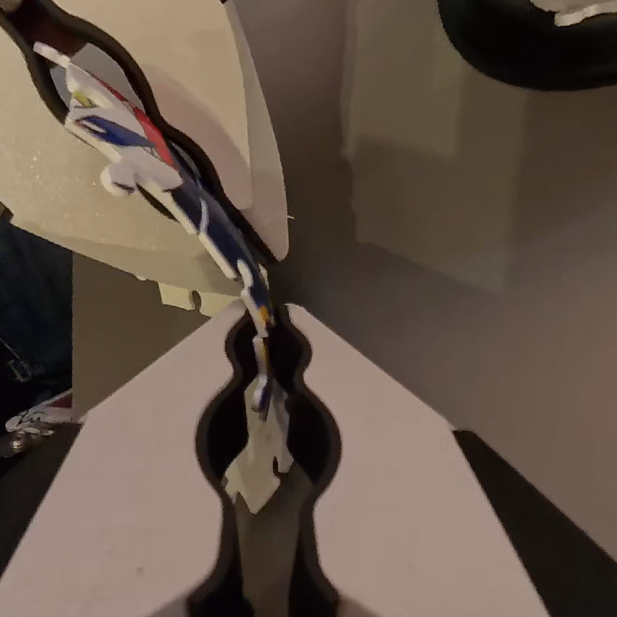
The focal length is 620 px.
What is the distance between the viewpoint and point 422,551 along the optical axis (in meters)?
0.074

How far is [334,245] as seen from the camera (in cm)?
18.2

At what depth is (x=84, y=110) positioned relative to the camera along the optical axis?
0.112 m

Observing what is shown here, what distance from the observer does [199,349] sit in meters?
0.111

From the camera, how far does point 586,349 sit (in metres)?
0.138

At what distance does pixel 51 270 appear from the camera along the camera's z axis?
0.349m

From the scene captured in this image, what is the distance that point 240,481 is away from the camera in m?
0.163

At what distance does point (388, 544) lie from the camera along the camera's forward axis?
0.074 metres

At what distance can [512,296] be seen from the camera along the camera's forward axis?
0.492 feet
